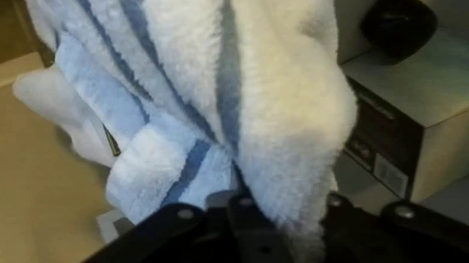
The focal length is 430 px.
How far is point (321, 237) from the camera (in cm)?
12.5
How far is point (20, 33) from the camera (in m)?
1.069
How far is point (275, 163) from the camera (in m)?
0.118
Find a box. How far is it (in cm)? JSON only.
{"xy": [438, 99], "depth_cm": 36.5}
